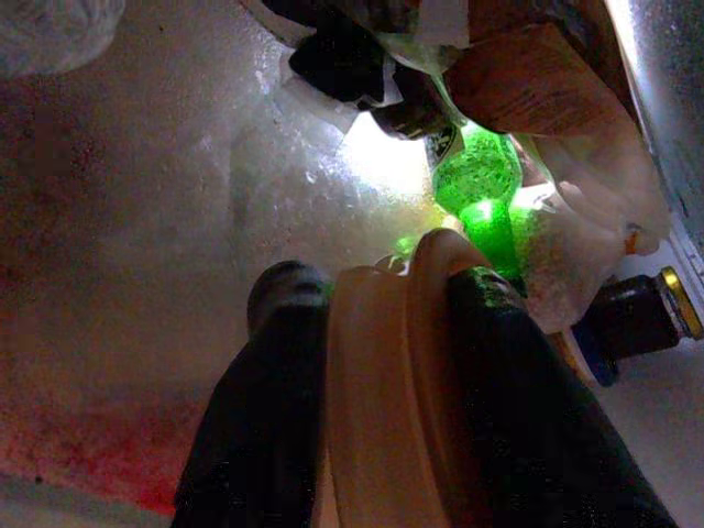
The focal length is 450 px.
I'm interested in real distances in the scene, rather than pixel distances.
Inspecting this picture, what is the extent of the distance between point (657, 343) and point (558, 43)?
0.285 meters

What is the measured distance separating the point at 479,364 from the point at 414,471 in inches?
0.74

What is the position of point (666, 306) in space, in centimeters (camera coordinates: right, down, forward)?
(25.4, 3.5, 36.4)

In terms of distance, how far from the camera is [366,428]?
73 mm

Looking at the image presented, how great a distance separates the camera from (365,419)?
7.3cm

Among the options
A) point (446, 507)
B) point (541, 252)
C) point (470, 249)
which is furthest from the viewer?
point (541, 252)

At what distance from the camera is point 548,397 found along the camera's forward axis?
0.198 feet

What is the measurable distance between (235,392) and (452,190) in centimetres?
27.4

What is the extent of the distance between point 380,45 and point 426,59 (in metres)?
0.024

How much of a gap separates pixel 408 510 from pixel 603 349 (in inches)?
14.70

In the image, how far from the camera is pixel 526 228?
311 millimetres

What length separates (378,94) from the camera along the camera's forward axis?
0.228 metres

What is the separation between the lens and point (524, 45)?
0.207 metres

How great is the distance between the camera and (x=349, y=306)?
0.286ft

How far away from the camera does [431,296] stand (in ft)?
0.280

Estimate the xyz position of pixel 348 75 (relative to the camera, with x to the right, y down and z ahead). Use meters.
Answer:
(-0.003, -0.092, 0.218)

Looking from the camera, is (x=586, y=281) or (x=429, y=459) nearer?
(x=429, y=459)

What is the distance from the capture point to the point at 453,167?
31.3 centimetres

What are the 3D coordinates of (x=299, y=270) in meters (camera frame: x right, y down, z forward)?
(-0.012, 0.001, 0.101)

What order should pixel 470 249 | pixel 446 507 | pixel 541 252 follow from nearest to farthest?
pixel 446 507 → pixel 470 249 → pixel 541 252

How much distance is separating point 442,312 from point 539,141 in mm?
226

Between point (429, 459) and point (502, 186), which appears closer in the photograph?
point (429, 459)
